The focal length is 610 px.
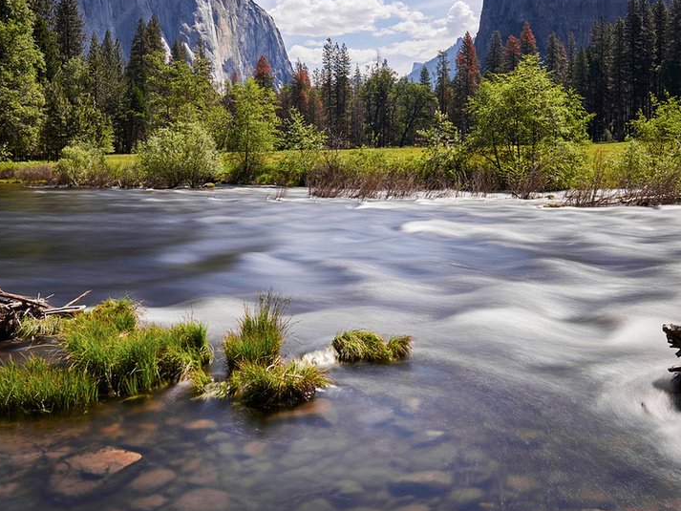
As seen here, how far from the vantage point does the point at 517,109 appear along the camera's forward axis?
1180 inches

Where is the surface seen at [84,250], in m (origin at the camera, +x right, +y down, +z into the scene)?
(-6.83, -0.19, 16.37)

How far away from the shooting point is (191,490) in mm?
4649

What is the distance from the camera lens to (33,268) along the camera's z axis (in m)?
13.6

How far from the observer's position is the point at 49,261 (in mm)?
14612

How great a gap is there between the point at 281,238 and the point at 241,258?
3.76m

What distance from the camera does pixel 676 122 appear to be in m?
27.9

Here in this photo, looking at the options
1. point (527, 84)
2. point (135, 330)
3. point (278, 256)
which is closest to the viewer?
point (135, 330)

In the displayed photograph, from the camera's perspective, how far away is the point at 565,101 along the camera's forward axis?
98.6 ft

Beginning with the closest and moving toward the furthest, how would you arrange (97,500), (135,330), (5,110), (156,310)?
1. (97,500)
2. (135,330)
3. (156,310)
4. (5,110)

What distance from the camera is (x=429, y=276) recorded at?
1281 centimetres

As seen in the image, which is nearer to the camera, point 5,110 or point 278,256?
point 278,256

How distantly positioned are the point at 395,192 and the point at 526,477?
28.0 meters

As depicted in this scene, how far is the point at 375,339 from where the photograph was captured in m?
7.76

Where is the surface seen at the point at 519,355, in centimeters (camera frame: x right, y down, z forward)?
(228, 125, 785)

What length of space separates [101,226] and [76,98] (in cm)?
4946

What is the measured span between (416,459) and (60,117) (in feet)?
203

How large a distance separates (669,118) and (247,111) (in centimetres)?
2777

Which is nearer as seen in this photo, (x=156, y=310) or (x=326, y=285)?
(x=156, y=310)

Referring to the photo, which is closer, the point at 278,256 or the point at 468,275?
the point at 468,275

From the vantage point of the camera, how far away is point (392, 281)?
12404mm

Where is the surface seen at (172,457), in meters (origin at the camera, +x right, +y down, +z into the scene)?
(-1.36, 1.61, 5.13)

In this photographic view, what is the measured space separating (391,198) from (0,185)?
27.5 meters
